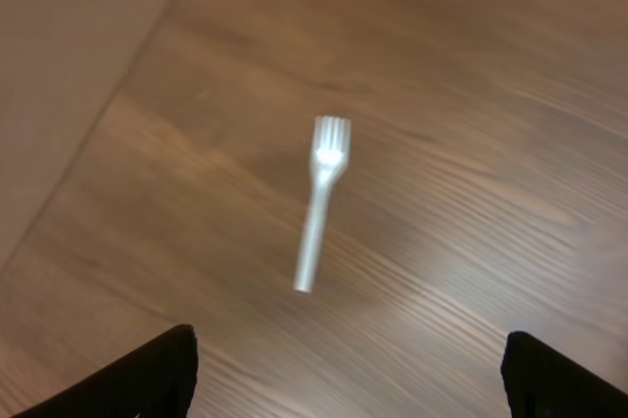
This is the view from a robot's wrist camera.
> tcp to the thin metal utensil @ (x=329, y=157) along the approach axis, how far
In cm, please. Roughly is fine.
29 cm.
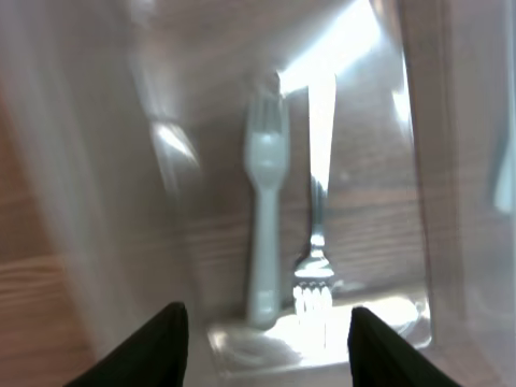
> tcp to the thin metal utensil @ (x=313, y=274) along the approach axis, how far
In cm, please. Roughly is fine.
13 cm.
